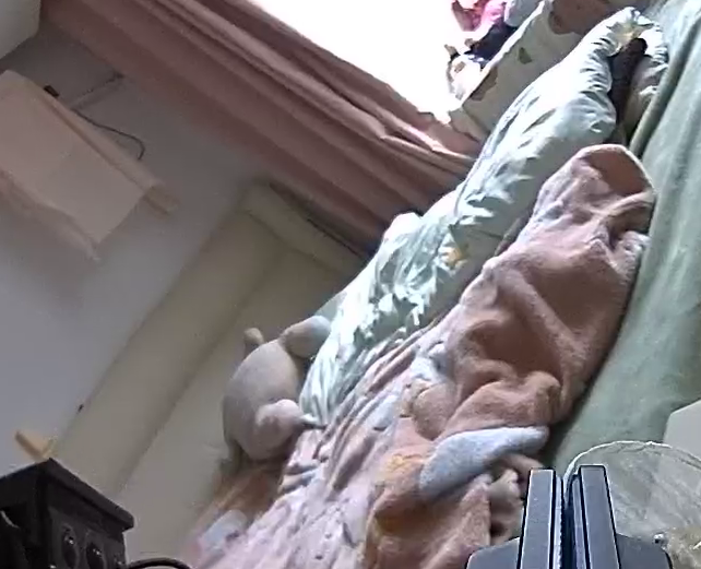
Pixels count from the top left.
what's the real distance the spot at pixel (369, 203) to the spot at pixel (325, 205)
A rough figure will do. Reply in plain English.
Best guess: 8in.
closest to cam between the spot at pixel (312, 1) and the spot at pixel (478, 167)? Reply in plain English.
The spot at pixel (478, 167).
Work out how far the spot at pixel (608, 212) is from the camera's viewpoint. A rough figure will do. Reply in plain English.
It's about 24in away.
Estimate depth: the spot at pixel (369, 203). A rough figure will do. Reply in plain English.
Close to 97in.
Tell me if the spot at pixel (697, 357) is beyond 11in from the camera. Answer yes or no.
Yes.
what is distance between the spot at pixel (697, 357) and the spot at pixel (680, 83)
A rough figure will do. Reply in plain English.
About 23in apart.
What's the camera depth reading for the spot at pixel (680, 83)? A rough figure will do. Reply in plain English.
33in, roughly.
